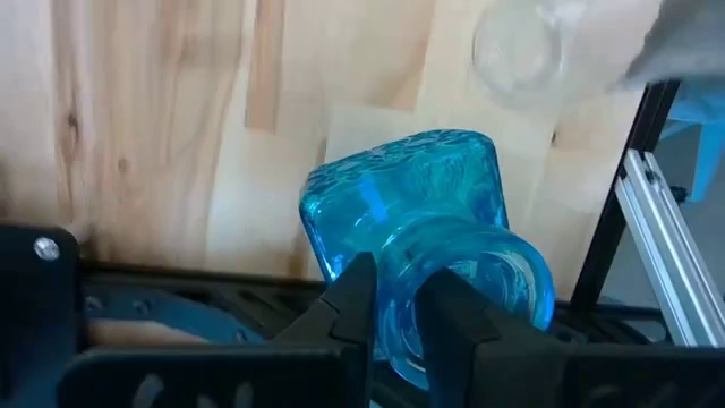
Query: How far is the surface at <454, 365> to the surface at <383, 236>?
Result: around 46 mm
Query: How far is the surface at <531, 147> to the surface at <171, 365>?
Result: around 224 mm
Query: How far is the surface at <91, 54> to the surface at <257, 272>?
Result: around 135 mm
Query: Depth reading at the surface at <383, 236>?
Result: around 109 mm
Query: Quick sanity check: the surface at <91, 54> more than 95 mm out from the camera?
Result: yes
Query: What's the range from the camera to the surface at <454, 365>?
Result: around 71 mm
